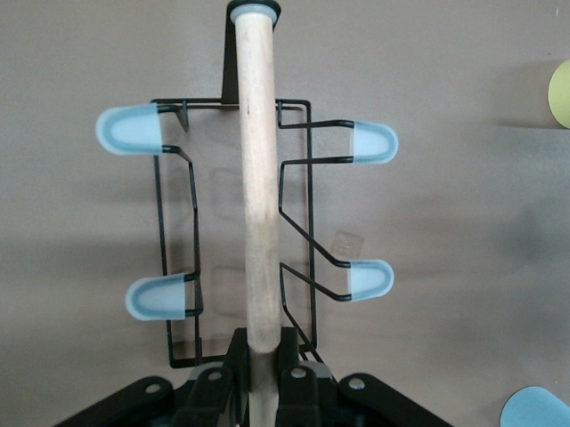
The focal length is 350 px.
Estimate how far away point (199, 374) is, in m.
0.119
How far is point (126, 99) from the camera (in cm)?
28.7
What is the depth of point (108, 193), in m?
0.290
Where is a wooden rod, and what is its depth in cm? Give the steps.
Location: (254, 26)
Opposite edges: (245, 219), (277, 218)
Span in the image = √((277 - 245)² + (219 - 218)²) = 32 px
Real span ≈ 1.2 cm
Distance = focal length × real span / span in the image = 350 × 1.2 / 32 = 13.1 cm
